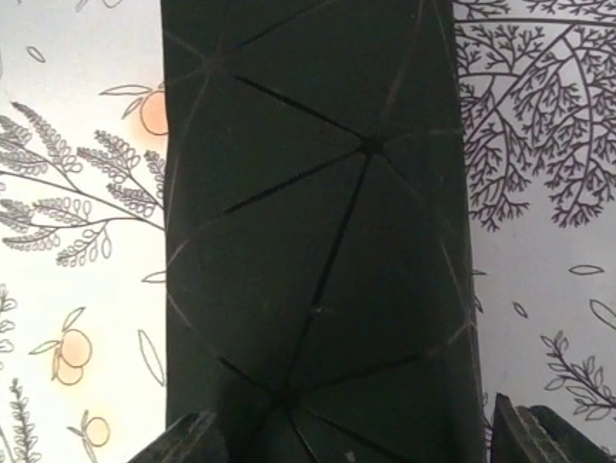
| pixel [144, 104] z distance from camera | 0.151 m |
| nearer item, pixel [22, 352] vs pixel [555, 193] | Pixel [555, 193] |
| pixel [450, 210] depth | 0.097 m |
| pixel [17, 107] distance to camera | 0.165 m |
| pixel [170, 398] camera depth | 0.106 m |
| pixel [172, 33] depth estimate | 0.107 m |
| line length pixel [172, 33] to pixel [450, 210] | 0.056 m |
